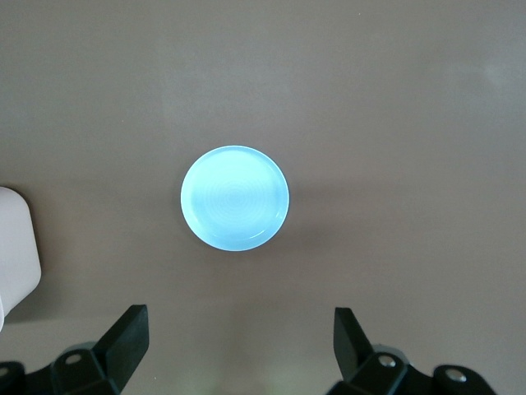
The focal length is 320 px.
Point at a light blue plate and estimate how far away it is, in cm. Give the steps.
Pixel: (234, 191)
Edge pixels: (181, 198), (288, 198)
Size in pixels = 288 - 181 = 107 px
Actual size ~ 18.4 cm
Depth = focal length * actual size / size in pixels = 320 * 18.4 / 107 = 55.0 cm
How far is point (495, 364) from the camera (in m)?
0.66
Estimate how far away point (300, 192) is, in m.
0.56
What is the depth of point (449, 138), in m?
0.56
